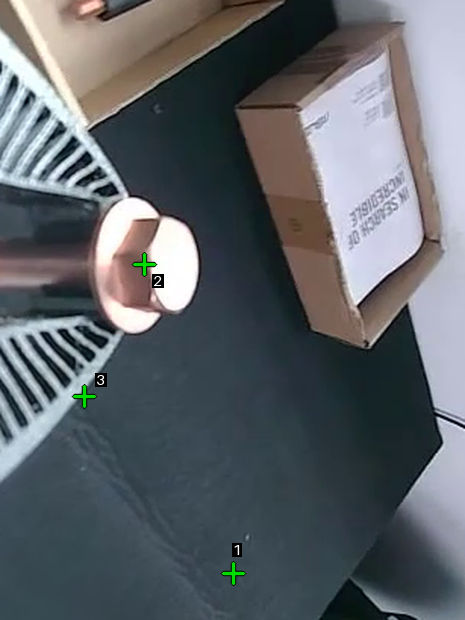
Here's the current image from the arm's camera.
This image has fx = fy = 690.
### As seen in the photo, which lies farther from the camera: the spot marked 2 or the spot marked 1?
The spot marked 1

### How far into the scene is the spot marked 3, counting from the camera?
39.0 cm

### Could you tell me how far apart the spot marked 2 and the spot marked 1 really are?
47.5 cm

